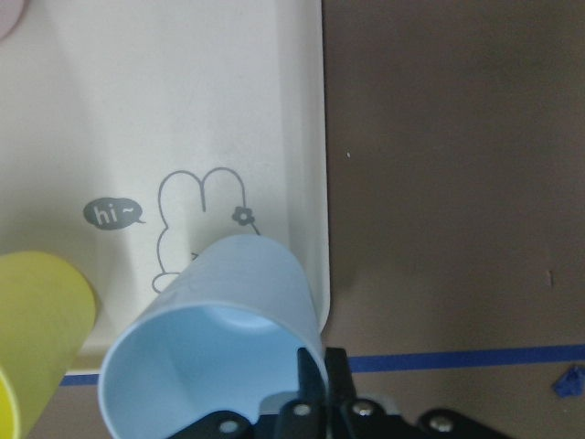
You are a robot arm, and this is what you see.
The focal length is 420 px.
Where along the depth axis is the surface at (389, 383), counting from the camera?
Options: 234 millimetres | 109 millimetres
234 millimetres
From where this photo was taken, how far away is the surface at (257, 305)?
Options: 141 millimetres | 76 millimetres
141 millimetres
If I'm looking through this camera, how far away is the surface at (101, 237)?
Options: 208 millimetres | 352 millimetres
208 millimetres
